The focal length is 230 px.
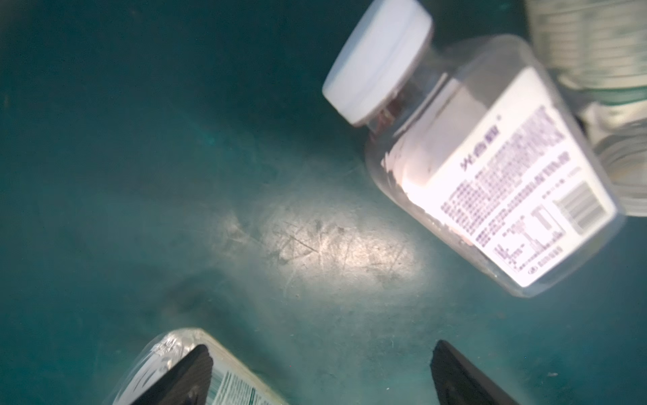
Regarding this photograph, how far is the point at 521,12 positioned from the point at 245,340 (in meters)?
0.244

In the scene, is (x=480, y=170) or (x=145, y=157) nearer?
(x=480, y=170)

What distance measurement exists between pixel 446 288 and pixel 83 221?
0.791ft

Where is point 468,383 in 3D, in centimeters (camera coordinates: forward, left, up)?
(6.8, -4.6, -4.6)

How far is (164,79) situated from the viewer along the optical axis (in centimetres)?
10.1

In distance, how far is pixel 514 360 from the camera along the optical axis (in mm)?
231

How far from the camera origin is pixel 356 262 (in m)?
0.156

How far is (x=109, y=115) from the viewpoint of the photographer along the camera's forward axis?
10.5 cm

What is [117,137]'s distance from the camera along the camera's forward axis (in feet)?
0.357

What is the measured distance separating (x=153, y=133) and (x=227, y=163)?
1.39 inches

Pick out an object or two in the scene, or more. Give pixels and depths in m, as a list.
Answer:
- white-capped bottle (489, 182): 0.091 m

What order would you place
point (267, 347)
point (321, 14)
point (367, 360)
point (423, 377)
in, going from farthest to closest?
point (423, 377), point (367, 360), point (267, 347), point (321, 14)

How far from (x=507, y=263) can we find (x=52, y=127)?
227 mm

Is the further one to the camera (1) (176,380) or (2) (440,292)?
(2) (440,292)

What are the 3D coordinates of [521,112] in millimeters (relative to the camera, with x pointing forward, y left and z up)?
(79, -71, 36)

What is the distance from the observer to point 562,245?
4.35 inches

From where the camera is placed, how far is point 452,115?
0.080m

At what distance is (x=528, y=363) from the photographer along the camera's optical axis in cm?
23.6
